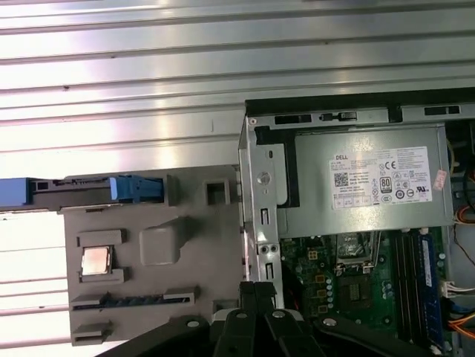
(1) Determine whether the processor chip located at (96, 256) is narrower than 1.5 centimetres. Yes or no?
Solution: no
